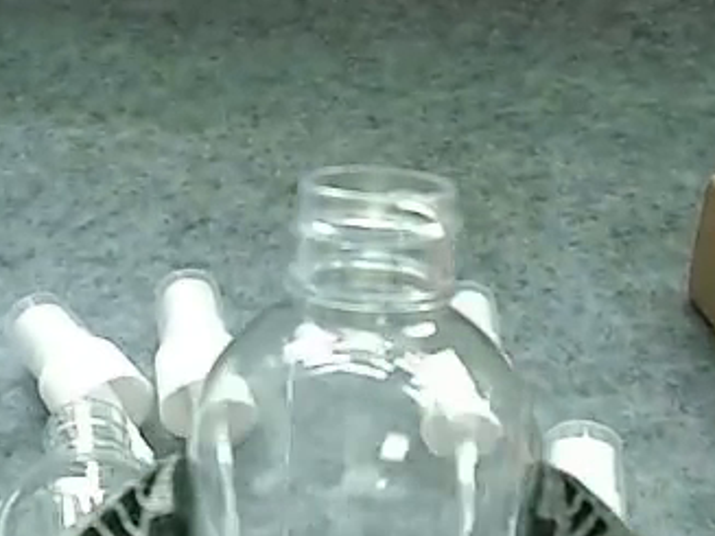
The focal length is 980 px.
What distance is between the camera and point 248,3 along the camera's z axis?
388 millimetres

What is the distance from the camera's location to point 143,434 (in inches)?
9.40

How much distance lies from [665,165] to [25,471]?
202mm

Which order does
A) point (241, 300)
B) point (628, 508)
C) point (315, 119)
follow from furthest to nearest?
point (315, 119) > point (241, 300) > point (628, 508)

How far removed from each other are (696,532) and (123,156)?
207mm

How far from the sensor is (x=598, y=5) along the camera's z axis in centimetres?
36.9

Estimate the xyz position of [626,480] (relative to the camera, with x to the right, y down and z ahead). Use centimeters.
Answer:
(6.1, 4.8, 22.4)

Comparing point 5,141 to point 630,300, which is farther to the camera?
point 5,141

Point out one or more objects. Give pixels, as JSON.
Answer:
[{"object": "uncapped bottle", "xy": [359, 357]}]

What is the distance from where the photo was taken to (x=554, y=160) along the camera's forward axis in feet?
1.01

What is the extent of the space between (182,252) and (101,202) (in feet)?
0.12

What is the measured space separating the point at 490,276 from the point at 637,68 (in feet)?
0.37

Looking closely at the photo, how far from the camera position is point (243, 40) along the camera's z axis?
368mm

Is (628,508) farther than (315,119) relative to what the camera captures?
No

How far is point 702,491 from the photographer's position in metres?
0.22

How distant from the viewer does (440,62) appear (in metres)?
0.35

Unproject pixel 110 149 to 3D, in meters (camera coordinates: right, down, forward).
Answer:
(-0.081, -0.039, 0.325)

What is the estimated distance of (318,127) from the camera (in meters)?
0.33
